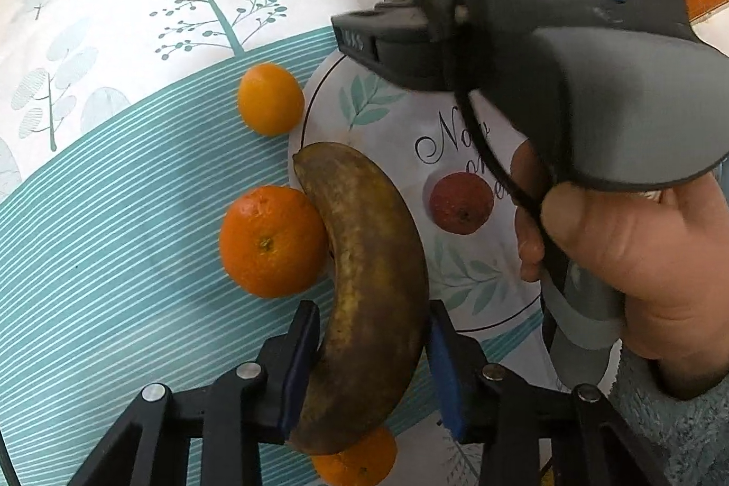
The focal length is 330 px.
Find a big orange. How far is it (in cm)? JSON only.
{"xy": [272, 240], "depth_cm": 11.9}
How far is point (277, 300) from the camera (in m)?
0.149
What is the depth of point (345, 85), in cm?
17.1
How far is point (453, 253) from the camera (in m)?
0.176
